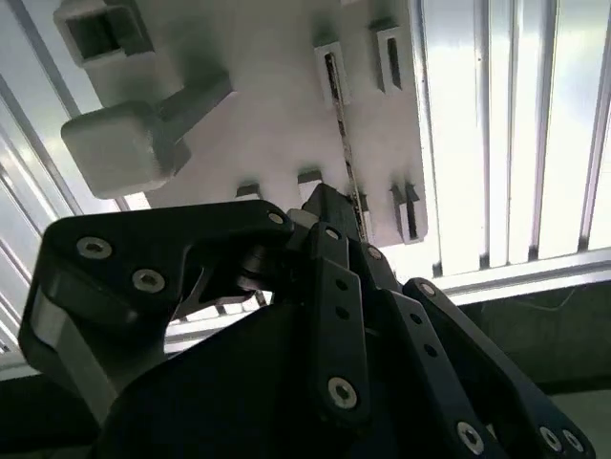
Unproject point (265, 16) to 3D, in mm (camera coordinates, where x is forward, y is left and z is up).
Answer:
(228, 23, 127)

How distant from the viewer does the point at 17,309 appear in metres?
0.360

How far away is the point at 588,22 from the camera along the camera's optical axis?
232mm

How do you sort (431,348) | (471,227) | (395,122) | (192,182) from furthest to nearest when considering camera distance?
(471,227), (192,182), (395,122), (431,348)

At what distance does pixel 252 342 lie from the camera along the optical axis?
76mm

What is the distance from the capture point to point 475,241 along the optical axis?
0.314 meters

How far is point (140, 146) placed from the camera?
12.6 centimetres

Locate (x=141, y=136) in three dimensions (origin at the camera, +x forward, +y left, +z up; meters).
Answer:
(0.125, 0.054, 0.030)

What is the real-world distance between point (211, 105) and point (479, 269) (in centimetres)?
26.1

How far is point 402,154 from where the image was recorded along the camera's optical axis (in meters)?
0.269

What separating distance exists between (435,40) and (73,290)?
0.815ft

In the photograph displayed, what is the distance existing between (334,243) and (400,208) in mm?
158

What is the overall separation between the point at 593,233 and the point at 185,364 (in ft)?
1.162

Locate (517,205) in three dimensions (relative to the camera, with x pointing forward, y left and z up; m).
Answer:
(0.296, -0.169, 0.017)

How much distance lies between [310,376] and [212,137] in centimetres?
22.7

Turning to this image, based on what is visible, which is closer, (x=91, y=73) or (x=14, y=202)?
(x=91, y=73)

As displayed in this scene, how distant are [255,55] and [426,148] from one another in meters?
0.135

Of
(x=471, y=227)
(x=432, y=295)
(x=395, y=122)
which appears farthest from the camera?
(x=471, y=227)

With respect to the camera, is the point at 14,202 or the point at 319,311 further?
the point at 14,202

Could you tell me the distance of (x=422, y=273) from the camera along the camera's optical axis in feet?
1.086

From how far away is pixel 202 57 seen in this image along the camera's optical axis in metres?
0.239

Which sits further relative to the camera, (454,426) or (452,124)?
(452,124)

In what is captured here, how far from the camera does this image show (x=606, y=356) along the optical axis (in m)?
1.440
